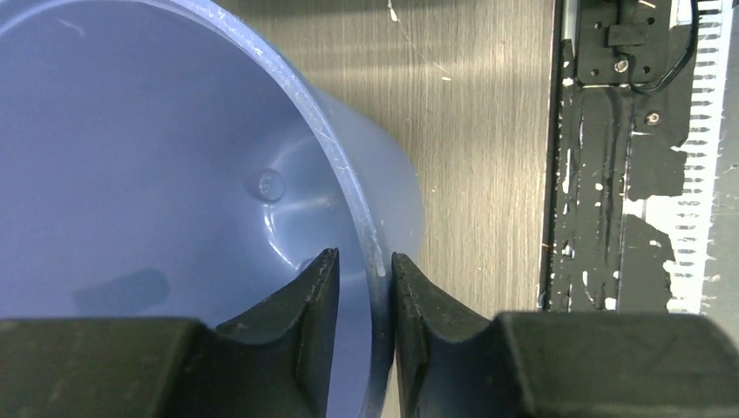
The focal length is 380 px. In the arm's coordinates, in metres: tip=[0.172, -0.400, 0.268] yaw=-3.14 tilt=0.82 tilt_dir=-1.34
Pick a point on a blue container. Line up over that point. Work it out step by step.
Blue container: at (191, 170)
Going straight down, the gripper lands at: (423, 211)
Offset right in the image ≈ -0.132 m
Offset up in the image ≈ 0.037 m
Image right, in the arm's axes = (cos(yaw), sin(yaw)) = (cos(-3.14), sin(-3.14)) = (-1.000, -0.002)
Image up, in the arm's axes = (-sin(yaw), cos(yaw)) = (0.002, -1.000)
Move = offset right · image right + offset up · image up = -0.132 · (-1.000, -0.002) + 0.037 · (0.002, -1.000) = (0.132, -0.037) m
New position = tip + move = (0.172, -0.400) + (0.132, -0.037) = (0.304, -0.437) m
Distance to move = √(0.132² + (-0.037)²) = 0.137 m
Lined up to begin with (within 0.02 m)? 0.137 ≥ 0.02, so no
